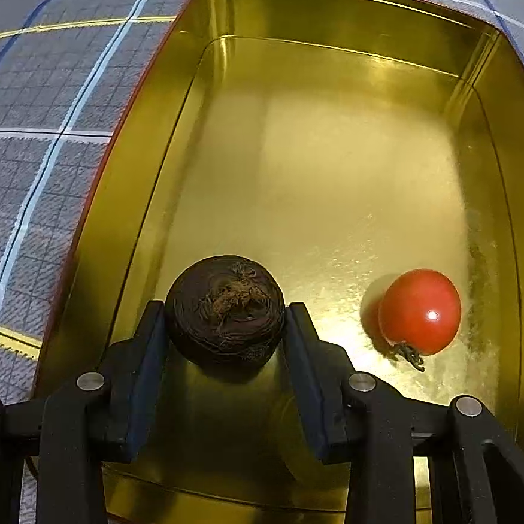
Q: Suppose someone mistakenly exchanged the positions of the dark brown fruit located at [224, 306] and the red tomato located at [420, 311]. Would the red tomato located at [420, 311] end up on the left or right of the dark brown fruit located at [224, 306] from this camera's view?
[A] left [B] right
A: A
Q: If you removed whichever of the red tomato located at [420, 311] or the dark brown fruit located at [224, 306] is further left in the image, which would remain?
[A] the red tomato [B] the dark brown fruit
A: A
